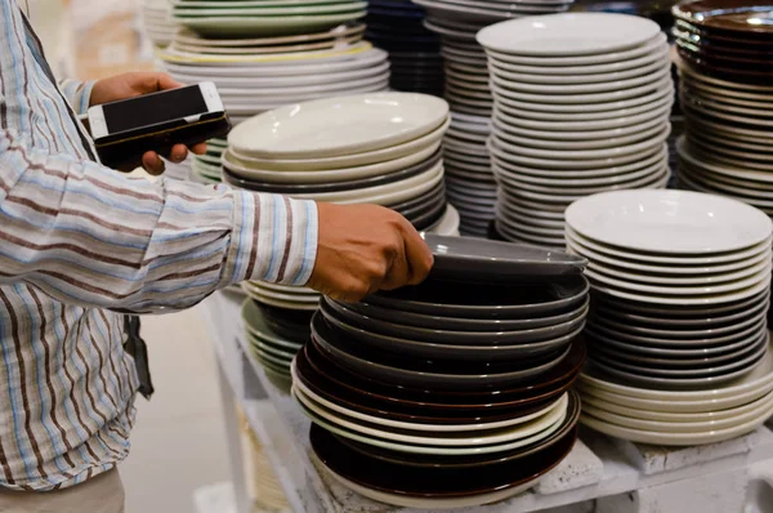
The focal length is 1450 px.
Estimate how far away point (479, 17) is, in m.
1.987
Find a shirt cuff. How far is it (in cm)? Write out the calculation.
Location: (273, 239)
Opposite edges: (260, 193), (285, 284)
Size in the image = √((285 − 260)² + (284 − 193)²) = 94 px
Real size ≈ 8.5 cm
Distance = focal length × real size ÷ size in the image = 1450 × 8.5 ÷ 94 = 131.1 cm
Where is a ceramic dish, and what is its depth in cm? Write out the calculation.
Location: (446, 397)
Opposite edges: (304, 374), (562, 392)
Size in the image = √((562 − 304)² + (392 − 374)²) = 259 px
Real size ≈ 25.9 cm
Distance = focal length × real size ÷ size in the image = 1450 × 25.9 ÷ 259 = 145.0 cm
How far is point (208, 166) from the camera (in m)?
2.086
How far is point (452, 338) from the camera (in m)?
1.428
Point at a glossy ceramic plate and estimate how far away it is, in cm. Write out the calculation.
Location: (339, 126)
Opposite edges: (228, 142), (447, 111)
Size in the image = √((447 − 228)² + (142 − 111)²) = 221 px
Real size ≈ 28.5 cm
Distance = focal length × real size ÷ size in the image = 1450 × 28.5 ÷ 221 = 187.0 cm
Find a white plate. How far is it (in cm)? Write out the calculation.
Location: (406, 425)
Opposite edges: (298, 392), (548, 413)
Size in the image = √((548 − 298)² + (413 − 392)²) = 251 px
Real size ≈ 25.6 cm
Distance = focal length × real size ÷ size in the image = 1450 × 25.6 ÷ 251 = 147.9 cm
